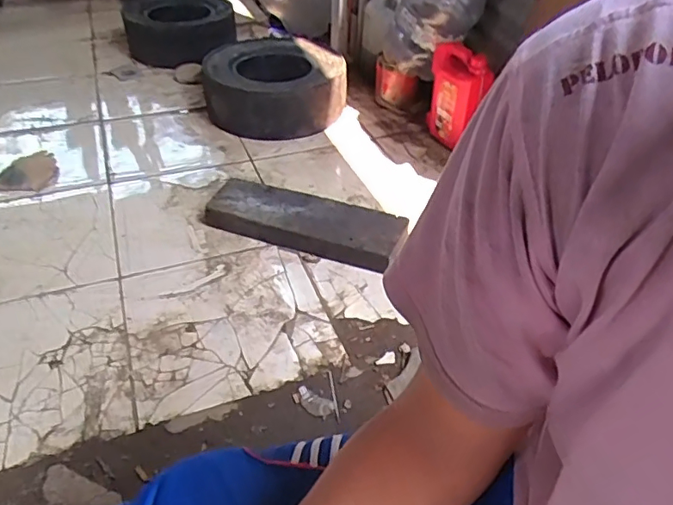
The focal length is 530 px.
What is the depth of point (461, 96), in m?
1.562
